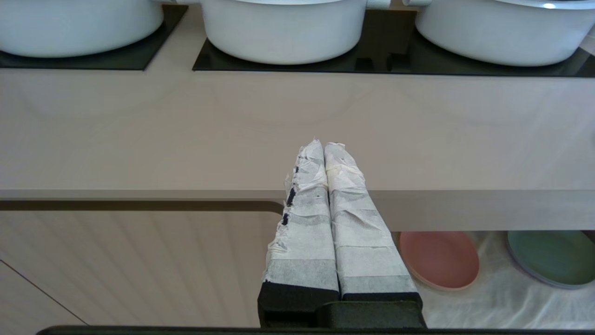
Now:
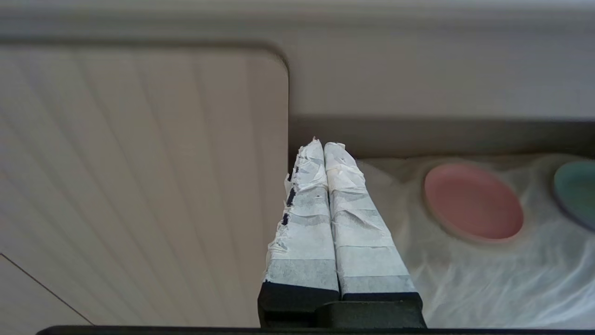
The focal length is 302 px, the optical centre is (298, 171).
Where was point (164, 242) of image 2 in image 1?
[194, 306]
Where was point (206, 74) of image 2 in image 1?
[232, 227]
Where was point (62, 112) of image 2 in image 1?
[136, 244]
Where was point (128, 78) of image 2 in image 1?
[182, 229]
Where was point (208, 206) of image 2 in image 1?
[229, 286]
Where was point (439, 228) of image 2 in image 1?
[410, 277]
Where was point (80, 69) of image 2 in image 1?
[152, 225]
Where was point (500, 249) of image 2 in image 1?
[459, 295]
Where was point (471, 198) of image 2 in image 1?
[438, 249]
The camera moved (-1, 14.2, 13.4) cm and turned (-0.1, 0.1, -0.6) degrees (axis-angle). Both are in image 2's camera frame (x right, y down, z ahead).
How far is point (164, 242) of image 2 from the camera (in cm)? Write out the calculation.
In image 1: (194, 306)
Lens distortion: small
Without the rotation = (194, 306) rotated by (0.1, -0.1, 0.6) degrees = (192, 304)
Parallax in y = 304 - 242 = 62 px
Pixels from centre = 304 - 171 = 133 px
Depth = (focal length × move down - pixels from centre × move ahead) / parallax = (302 × 14.2 - 133 × 13.4) / 62 = (4288.4 - 1782.2) / 62 = 2506.2 / 62 = 40.4 cm
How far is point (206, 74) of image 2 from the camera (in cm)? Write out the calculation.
In image 1: (232, 227)
Lens distortion: small
Without the rotation = (232, 227) rotated by (0.1, -0.1, 0.6) degrees = (231, 226)
Parallax in y = 226 - 74 = 152 px
Pixels from centre = 226 - 171 = 55 px
Depth = (focal length × move down - pixels from centre × move ahead) / parallax = (302 × 14.2 - 55 × 13.4) / 152 = (4288.4 - 737) / 152 = 3551.4 / 152 = 23.4 cm
